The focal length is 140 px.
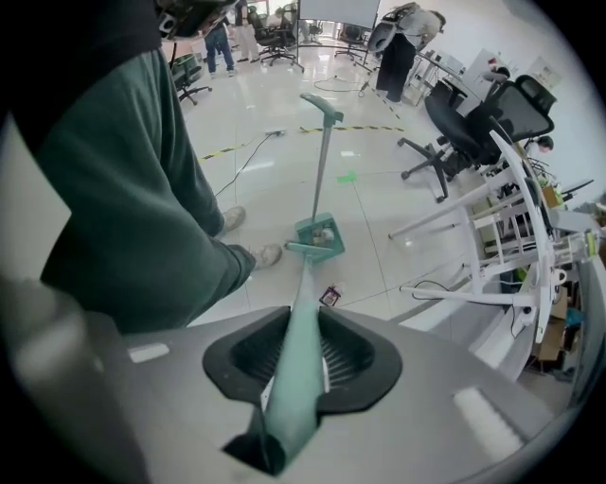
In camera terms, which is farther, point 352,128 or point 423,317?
point 352,128

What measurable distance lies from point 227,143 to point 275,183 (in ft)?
2.236

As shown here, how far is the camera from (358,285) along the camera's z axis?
0.795 m

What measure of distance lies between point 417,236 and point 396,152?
0.789 meters

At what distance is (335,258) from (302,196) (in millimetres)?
454

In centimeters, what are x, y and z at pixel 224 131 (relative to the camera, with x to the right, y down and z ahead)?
(-77.1, -102.7, 108.0)

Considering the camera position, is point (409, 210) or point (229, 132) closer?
point (409, 210)

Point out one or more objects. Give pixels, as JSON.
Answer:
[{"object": "green dustpan", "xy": [334, 249]}, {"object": "teal broom handle", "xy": [301, 321]}, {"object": "white desk legs", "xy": [473, 222]}]

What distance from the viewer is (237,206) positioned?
34.37 inches

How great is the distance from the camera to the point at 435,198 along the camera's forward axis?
95.8 cm

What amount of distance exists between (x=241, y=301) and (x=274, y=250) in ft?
1.180

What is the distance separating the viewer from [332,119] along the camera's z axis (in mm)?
224

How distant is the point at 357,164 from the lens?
99.2cm

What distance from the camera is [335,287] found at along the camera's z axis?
78.7 cm

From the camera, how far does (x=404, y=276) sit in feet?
2.649

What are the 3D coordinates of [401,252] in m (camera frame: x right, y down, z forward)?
(0.648, 0.099, 0.843)

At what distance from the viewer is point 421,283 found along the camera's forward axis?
2.613 feet

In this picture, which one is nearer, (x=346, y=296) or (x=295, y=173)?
(x=346, y=296)
